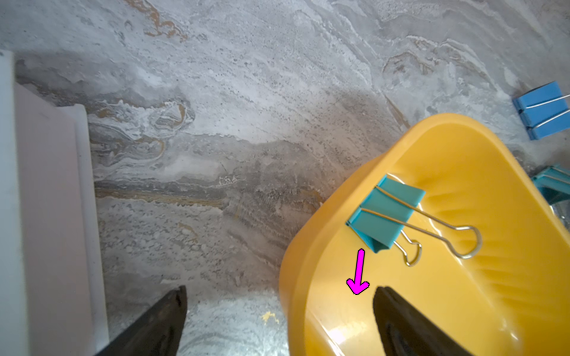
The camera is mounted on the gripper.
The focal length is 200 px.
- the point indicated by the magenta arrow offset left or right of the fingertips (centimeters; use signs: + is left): -5.5
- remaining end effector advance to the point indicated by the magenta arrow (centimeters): 3.3
